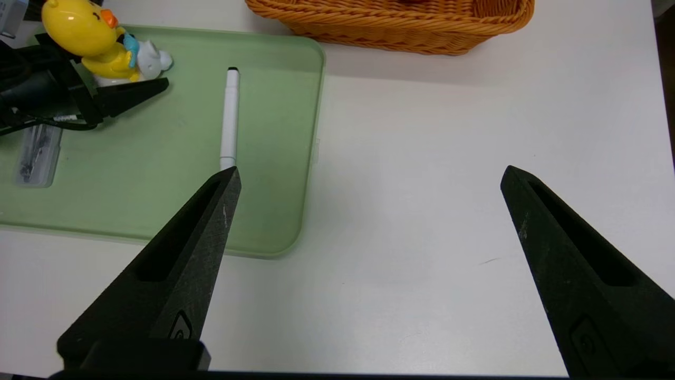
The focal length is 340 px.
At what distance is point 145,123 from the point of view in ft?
1.339

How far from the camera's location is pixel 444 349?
33.5 cm

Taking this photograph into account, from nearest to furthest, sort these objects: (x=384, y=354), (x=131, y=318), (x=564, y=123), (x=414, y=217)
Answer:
(x=131, y=318) < (x=384, y=354) < (x=414, y=217) < (x=564, y=123)

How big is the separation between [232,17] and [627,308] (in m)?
0.499

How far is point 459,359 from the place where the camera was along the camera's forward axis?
0.332 meters

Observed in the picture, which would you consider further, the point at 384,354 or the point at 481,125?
the point at 481,125

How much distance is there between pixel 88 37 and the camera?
0.328m

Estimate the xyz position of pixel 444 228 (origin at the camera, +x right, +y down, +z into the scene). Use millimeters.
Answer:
(111, 39, 367)

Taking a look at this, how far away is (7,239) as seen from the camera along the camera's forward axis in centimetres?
37.6

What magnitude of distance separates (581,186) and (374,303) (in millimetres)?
263

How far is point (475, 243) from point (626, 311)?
31.3cm

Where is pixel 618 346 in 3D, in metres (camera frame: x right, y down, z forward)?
(0.051, 0.028, 0.063)

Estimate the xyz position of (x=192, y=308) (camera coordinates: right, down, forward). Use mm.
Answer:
(-34, 27, 79)

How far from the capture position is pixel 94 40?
33.3cm

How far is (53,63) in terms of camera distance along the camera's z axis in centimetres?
33.3

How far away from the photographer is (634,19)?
0.434m

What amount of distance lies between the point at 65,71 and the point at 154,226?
177 millimetres

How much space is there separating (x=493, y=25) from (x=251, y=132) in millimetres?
279

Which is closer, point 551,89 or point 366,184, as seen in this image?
point 366,184

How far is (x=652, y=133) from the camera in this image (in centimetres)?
39.1

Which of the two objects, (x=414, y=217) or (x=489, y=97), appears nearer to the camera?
(x=414, y=217)

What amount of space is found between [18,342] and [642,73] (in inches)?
29.94

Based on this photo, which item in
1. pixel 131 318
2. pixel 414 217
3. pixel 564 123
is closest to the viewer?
pixel 131 318
